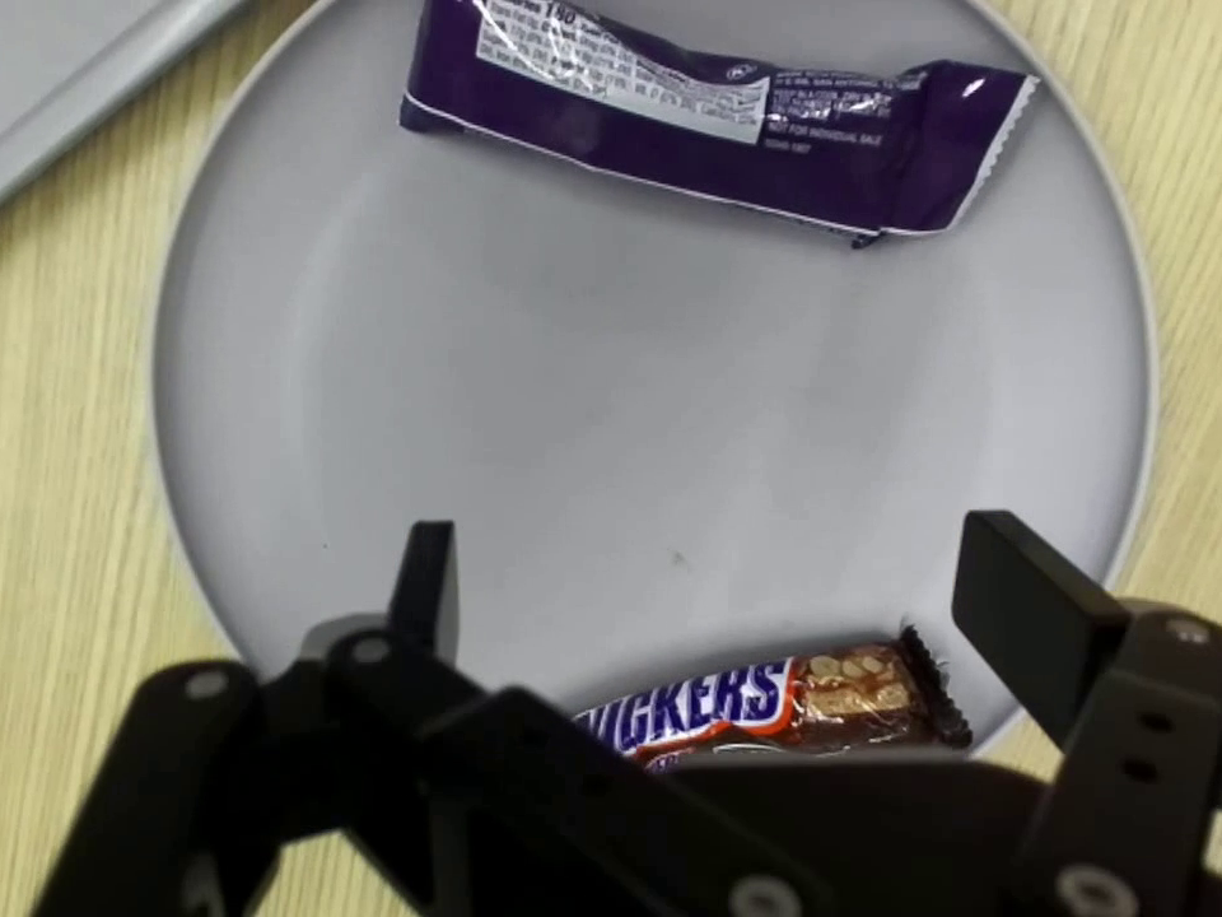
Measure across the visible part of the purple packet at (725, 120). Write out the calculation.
Physical size ~ 14.4 cm
Edge pixels: (410, 72), (992, 161)
Apparent size = sqrt((992 - 410)**2 + (161 - 72)**2) = 589 px
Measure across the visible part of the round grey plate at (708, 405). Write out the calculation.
Physical size ~ 26.3 cm
Edge pixels: (157, 318), (1151, 423)
Apparent size = sqrt((1151 - 157)**2 + (423 - 318)**2) = 1000 px
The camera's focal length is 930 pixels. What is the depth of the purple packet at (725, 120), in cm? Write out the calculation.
Depth = focal length * physical size / apparent size = 930 * 14.4 / 589 = 22.7 cm
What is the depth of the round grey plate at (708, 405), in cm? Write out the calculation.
Depth = focal length * physical size / apparent size = 930 * 26.3 / 1000 = 24.5 cm
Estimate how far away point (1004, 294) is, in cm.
24.0
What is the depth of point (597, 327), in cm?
25.6
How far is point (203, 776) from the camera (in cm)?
9.1
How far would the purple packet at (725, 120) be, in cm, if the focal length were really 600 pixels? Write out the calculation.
Depth = focal length * physical size / apparent size = 600 * 14.4 / 589 = 14.7 cm
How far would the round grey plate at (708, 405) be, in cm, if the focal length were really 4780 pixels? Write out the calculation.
Depth = focal length * physical size / apparent size = 4780 * 26.3 / 1000 = 125.7 cm
